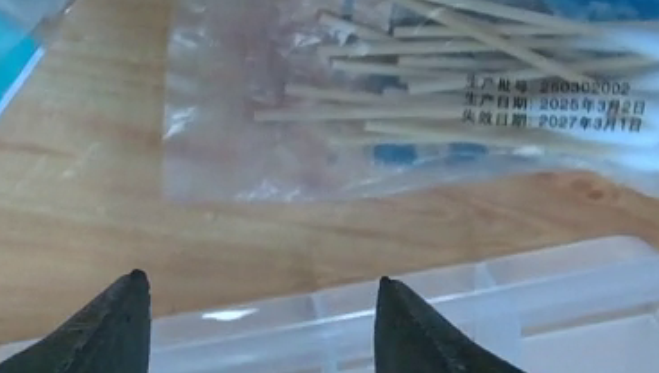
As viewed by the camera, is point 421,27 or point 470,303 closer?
point 421,27

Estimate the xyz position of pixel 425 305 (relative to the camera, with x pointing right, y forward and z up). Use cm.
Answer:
(1.5, 12.7, -1.9)

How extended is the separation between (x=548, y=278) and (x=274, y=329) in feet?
0.241

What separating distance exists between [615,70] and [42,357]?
13.7 centimetres

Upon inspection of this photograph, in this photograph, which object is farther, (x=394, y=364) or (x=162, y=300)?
(x=162, y=300)

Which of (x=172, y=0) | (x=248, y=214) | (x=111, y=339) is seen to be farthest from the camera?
(x=248, y=214)

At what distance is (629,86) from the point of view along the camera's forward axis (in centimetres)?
17.8

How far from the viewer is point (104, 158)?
17.8 centimetres

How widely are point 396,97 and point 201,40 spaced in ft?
0.153

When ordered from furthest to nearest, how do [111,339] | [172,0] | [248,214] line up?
[248,214]
[172,0]
[111,339]

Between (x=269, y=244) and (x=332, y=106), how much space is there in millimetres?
40

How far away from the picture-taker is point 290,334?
0.204 m

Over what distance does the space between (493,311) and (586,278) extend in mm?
29

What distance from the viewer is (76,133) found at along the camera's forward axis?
174 mm

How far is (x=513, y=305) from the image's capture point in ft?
0.657

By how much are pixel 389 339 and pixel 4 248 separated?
0.105 metres

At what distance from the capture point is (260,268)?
20.0 cm

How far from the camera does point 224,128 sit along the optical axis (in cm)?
17.9

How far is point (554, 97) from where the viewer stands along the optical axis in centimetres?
17.9

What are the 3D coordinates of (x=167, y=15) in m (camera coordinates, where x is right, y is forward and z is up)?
(-0.035, 0.165, 0.037)

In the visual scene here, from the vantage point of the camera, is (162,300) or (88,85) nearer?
(88,85)

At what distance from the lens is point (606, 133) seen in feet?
0.591

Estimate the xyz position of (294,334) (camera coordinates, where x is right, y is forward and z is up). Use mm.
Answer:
(-10, 204, -39)
